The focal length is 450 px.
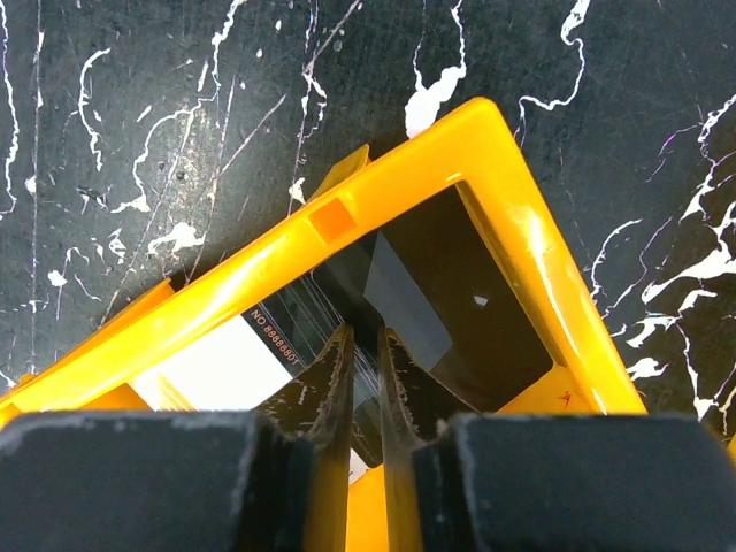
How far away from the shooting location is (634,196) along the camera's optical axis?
158mm

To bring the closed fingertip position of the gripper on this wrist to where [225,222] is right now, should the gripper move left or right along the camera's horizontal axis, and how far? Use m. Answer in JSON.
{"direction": "left", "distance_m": 0.052}

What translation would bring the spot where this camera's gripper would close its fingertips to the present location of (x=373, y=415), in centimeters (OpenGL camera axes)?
(0.2, -3.3, -2.6)

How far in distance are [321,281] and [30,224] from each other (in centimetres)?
11.2

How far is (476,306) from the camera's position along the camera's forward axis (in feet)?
0.569

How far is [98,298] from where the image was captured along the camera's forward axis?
0.177 m

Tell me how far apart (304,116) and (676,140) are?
4.98 inches

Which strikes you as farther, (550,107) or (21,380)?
(21,380)

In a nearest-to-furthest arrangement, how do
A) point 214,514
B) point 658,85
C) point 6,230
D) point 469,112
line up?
point 214,514, point 469,112, point 658,85, point 6,230

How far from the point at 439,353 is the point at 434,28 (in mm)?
117

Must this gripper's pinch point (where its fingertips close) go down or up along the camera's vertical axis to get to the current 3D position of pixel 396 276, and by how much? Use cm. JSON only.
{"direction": "up", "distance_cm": 2.1}

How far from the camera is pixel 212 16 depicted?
0.140m

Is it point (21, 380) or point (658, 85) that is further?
point (21, 380)

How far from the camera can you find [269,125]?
0.152 meters

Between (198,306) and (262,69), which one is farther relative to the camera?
(262,69)

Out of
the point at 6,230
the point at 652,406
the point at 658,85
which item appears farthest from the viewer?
the point at 652,406

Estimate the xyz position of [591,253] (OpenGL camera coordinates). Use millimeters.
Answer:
(81, 10, -166)

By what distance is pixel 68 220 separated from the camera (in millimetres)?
165

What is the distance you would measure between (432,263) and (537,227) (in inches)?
2.63

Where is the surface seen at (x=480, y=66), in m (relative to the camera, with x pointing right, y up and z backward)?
(0.035, 0.069, -0.144)

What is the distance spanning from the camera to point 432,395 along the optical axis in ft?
0.292

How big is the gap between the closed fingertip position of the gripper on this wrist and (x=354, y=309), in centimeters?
2.1

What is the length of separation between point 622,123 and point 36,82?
0.196m

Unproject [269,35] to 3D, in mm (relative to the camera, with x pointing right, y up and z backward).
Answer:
(-33, 78, -142)

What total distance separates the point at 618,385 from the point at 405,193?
0.255 feet

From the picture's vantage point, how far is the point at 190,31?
14.2 centimetres

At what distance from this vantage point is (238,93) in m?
0.148
